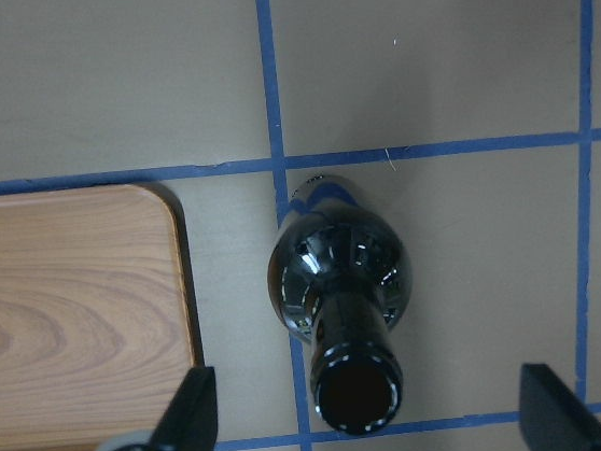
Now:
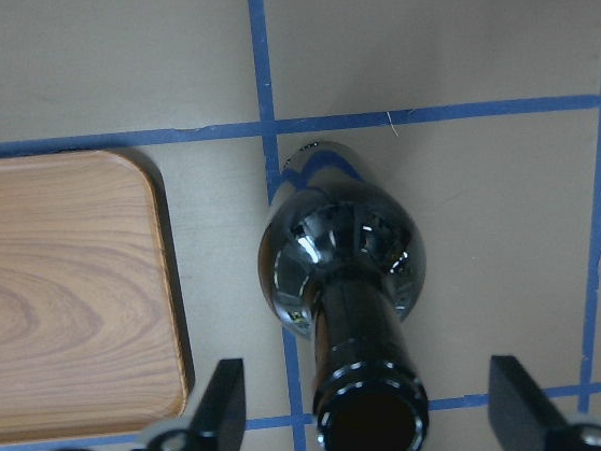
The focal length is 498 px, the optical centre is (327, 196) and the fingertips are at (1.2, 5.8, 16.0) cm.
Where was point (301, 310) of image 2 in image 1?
[304, 318]
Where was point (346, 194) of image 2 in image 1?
[344, 217]
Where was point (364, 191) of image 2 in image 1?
[360, 215]
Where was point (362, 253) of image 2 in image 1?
[356, 265]
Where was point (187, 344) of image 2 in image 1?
[202, 364]
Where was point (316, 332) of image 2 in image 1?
[316, 333]
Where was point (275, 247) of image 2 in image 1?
[282, 264]
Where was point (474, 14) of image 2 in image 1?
[461, 62]
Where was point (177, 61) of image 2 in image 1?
[197, 105]
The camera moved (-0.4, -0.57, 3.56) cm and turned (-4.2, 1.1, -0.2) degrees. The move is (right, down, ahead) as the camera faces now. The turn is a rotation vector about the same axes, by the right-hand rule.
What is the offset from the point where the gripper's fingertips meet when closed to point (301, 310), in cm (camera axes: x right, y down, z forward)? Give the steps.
Match in image 1: (304, 318)
Lens distortion: small
Without the rotation = (304, 318) rotated by (4.2, -1.1, 0.2) degrees = (294, 280)
Shift in y = 280 − 310 = -30 px
Pixels from centre = 280 − 196 = 84 px
Depth = (focal length × move down − pixels from centre × move ahead) / shift = (498 × (-0.57) − 84 × 3.56) / (-30) = (-283.86 − 299.04) / (-30) = -582.9 / (-30) = 19.4 cm
Right of the camera = (x − centre x) × depth / focal length = (301 − 327) × 19.4 / 498 = -1.0 cm
Down from the camera = (y − centre y) × depth / focal length = (310 − 196) × 19.4 / 498 = 4.4 cm
Offset = (right, down, depth) − fingertips = (-1.0, 4.4, 19.4) − (1.2, 5.8, 16.0) = (-2.2, -1.4, 3.4) cm
Between the fingers? no
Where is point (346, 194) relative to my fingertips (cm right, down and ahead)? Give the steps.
Match in image 1: (344, 217)
Lens distortion: small, but the point shifts too little to triangulate reliably
Depth by eye ≈ 20.7 cm
Right of the camera = (x − centre x) × depth / focal length = (346 − 327) × 20.7 / 498 = 0.8 cm
Down from the camera = (y − centre y) × depth / focal length = (194 − 196) × 20.7 / 498 = -0.1 cm
Offset = (right, down, depth) − fingertips = (0.8, -0.1, 20.7) − (1.2, 5.8, 16.0) = (-0.4, -5.9, 4.7) cm
Between the fingers? no
